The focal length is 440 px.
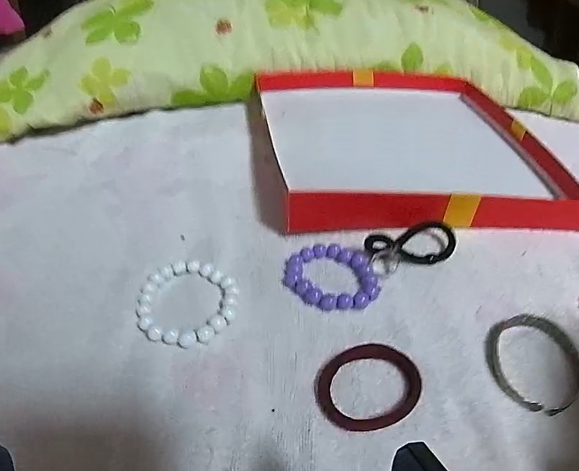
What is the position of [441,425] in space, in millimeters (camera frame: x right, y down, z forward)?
(78, 87, 193)

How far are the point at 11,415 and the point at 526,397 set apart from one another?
0.28m

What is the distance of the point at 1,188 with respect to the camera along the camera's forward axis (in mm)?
374

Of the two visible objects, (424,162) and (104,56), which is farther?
(104,56)

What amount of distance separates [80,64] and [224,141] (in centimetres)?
21.8

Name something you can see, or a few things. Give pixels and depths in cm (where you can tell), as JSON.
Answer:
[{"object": "dark maroon bangle", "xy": [368, 386]}, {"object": "shallow red box", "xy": [438, 210], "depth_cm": 30.1}, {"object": "grey bangle", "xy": [534, 363]}, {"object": "green flowered pillow", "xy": [258, 40], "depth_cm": 47.9}, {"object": "white bead bracelet", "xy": [186, 304]}]

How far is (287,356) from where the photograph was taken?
0.734ft

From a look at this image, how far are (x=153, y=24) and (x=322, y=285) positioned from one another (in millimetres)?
399

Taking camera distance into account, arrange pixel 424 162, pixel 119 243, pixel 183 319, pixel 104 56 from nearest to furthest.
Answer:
1. pixel 183 319
2. pixel 119 243
3. pixel 424 162
4. pixel 104 56

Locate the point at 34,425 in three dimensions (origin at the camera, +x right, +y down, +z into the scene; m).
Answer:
(-0.129, 0.095, 0.183)

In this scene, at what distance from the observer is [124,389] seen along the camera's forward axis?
0.667 ft

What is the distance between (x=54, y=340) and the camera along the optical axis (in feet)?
0.74

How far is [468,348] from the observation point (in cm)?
22.9

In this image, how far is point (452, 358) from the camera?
22.4cm

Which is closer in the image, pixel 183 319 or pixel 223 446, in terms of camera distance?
pixel 223 446

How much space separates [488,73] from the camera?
0.52 m

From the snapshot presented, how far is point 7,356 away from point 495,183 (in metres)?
0.40

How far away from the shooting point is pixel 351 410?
200mm
